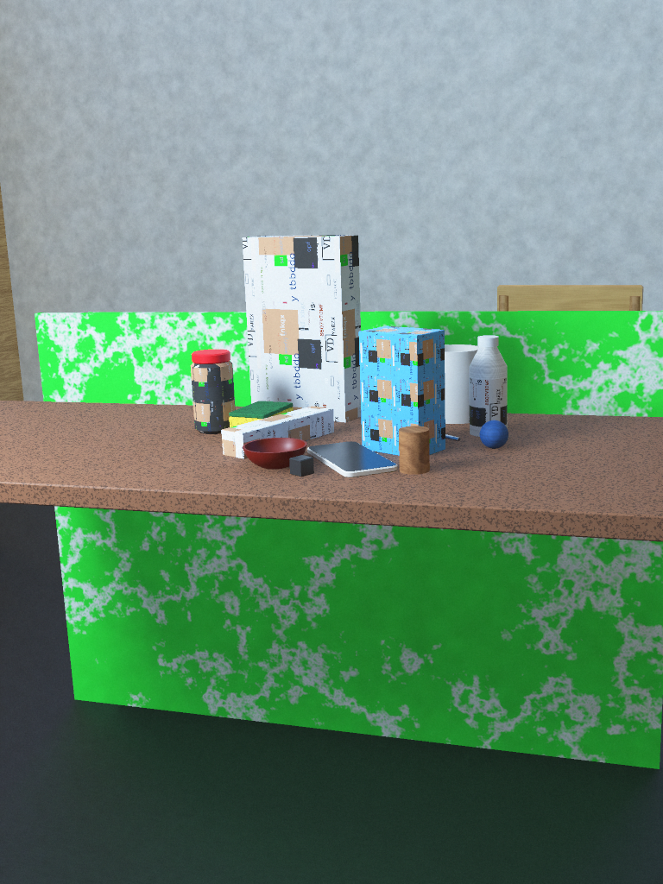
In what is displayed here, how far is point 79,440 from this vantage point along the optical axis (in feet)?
5.11

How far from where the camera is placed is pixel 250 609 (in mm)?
2191

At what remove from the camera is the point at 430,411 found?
1382 millimetres

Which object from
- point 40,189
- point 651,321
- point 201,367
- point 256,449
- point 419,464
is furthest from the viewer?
point 40,189

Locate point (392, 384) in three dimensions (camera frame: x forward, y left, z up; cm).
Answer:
(138.0, -8.3, 7.8)

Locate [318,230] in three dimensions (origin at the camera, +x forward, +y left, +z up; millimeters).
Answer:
(4669, 58, 975)

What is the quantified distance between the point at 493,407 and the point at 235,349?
2.423 ft

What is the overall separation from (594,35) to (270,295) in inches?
116.69

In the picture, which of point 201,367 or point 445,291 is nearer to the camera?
point 201,367

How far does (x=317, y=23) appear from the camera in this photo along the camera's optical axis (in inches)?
175.18

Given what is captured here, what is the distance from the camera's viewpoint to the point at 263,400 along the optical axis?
169.2 cm

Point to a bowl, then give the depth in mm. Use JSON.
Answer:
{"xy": [274, 445], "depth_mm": 1402}

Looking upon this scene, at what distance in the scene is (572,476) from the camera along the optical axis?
126.9 cm

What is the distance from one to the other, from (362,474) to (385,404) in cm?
13.7

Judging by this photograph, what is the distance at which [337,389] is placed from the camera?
5.276ft

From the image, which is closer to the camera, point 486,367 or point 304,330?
point 486,367

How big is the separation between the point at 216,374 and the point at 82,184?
3.94 m

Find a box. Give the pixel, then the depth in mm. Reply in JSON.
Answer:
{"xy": [304, 321], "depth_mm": 1614}

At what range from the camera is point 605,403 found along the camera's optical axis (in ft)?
6.15
